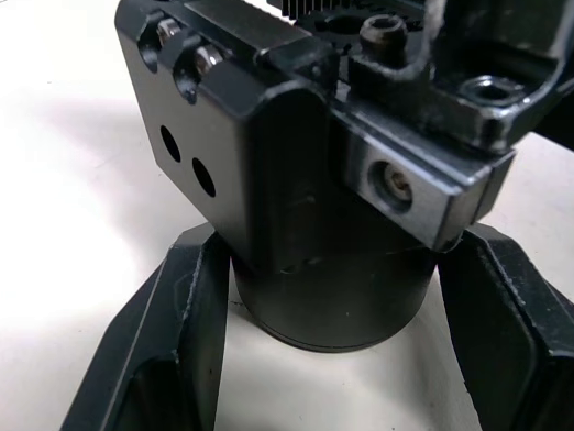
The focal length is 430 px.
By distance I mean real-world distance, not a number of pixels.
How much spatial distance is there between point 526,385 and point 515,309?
1.0 cm

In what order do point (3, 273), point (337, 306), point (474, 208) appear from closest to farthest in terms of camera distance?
point (474, 208)
point (337, 306)
point (3, 273)

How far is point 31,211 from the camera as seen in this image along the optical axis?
0.117 m

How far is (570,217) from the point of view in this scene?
11.8 cm

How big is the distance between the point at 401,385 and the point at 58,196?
100 mm

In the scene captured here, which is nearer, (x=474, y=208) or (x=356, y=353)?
(x=474, y=208)

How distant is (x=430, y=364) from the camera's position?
92 millimetres

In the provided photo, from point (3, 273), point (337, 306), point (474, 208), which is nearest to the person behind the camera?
point (474, 208)

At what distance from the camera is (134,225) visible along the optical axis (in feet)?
0.368

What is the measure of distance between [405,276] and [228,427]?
0.146 feet

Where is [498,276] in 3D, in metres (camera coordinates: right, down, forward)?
(0.033, 0.009, 0.067)

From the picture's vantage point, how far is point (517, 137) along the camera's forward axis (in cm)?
5.2

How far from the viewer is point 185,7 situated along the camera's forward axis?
0.067 m

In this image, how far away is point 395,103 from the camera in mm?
56

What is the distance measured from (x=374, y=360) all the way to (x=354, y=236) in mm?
37

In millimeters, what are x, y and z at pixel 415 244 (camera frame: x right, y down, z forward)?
(21, 5, 71)

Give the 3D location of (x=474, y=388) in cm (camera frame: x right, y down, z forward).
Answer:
(3.2, 2.9, 7.3)

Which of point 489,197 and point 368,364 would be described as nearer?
point 489,197

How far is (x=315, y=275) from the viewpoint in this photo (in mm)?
73

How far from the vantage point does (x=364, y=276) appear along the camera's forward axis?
7.4 cm

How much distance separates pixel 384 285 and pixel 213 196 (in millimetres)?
34
